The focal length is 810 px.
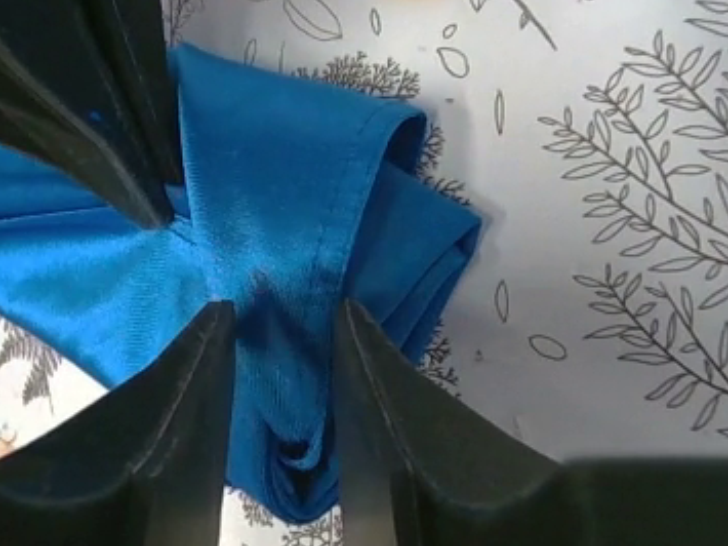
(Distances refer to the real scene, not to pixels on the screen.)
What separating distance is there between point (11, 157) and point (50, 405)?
7.9cm

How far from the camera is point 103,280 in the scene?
0.21 m

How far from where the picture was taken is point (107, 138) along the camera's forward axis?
16.4 cm

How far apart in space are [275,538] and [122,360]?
5.9cm

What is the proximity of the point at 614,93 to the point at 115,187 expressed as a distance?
110 mm

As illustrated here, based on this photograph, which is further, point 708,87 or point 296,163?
point 296,163

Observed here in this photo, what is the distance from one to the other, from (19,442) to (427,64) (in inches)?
7.27

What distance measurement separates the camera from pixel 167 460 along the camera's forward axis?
0.251ft

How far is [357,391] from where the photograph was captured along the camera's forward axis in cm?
10.4

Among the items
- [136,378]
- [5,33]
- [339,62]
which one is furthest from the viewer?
[339,62]

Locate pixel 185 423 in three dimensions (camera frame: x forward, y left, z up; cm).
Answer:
(8.9, 2.0, -1.7)

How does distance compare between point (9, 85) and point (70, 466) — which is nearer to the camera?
point (70, 466)

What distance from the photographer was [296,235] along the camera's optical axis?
0.16 meters

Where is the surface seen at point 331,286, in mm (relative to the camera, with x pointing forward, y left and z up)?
(155, 7, -2)

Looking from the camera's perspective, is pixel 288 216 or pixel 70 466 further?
pixel 288 216

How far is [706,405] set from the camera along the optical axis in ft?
0.46

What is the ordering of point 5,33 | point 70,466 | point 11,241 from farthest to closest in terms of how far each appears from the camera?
point 11,241 → point 5,33 → point 70,466

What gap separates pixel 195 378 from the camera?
4.05 inches

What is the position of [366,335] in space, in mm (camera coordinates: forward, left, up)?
(124, 0, -9)

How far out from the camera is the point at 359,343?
0.12 meters

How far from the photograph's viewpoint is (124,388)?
3.91 inches

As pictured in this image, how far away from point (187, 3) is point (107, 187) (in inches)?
2.29
